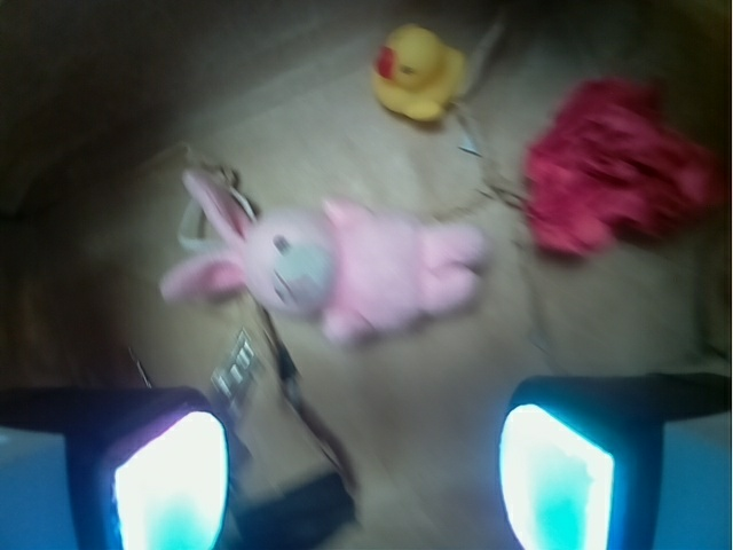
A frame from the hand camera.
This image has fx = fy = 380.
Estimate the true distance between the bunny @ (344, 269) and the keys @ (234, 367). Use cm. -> Close to 6.4 centimetres.
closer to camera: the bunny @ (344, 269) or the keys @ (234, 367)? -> That would be the bunny.
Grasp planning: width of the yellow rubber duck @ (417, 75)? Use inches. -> Roughly 1.3 inches.
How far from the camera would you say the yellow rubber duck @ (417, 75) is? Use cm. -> It's roughly 12.6 centimetres from the lens.
